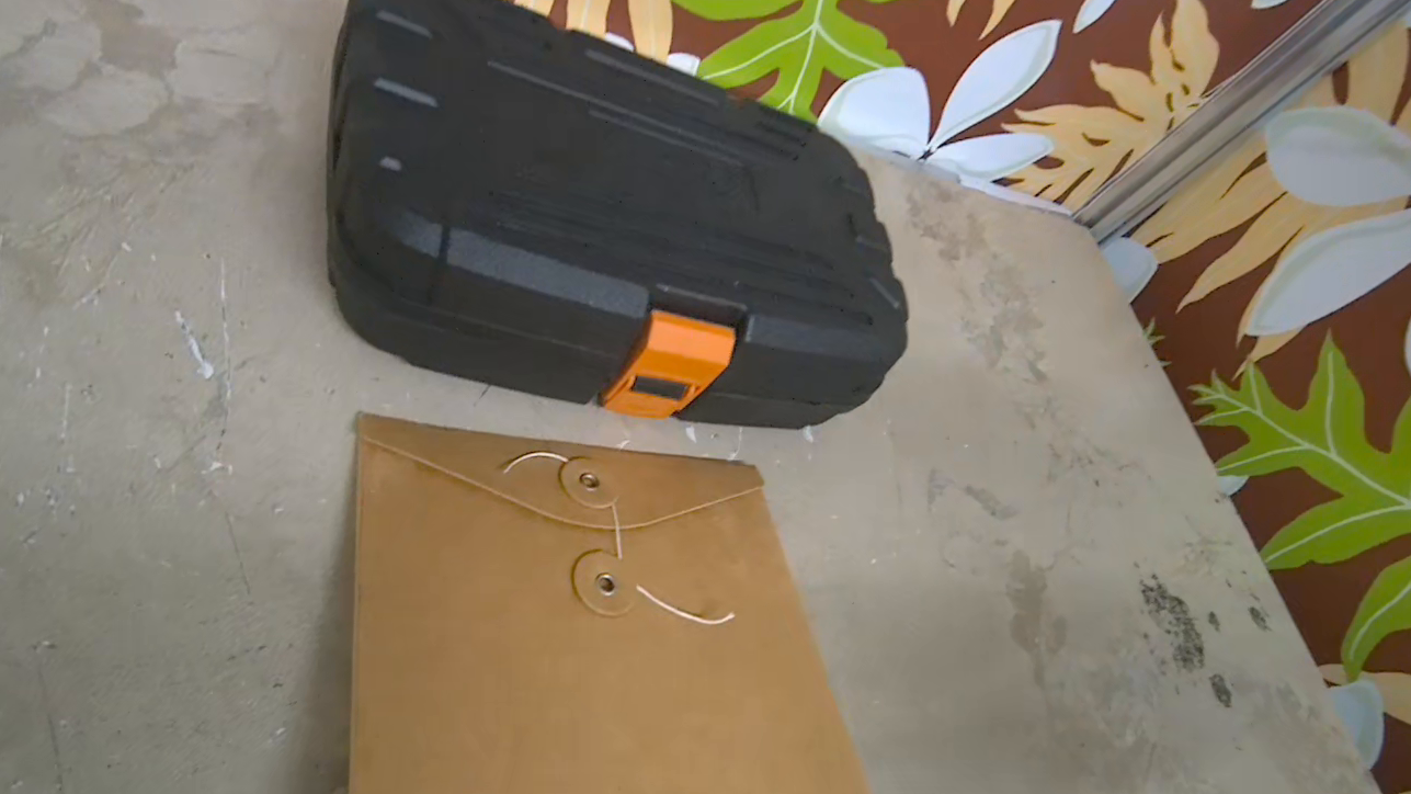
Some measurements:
length of the black toolbox seen at (598, 228):
23.4 centimeters
width of the black toolbox seen at (598, 228):
14.2 centimeters
the black toolbox seen at (598, 228) depth from viewpoint:
25.6 centimeters
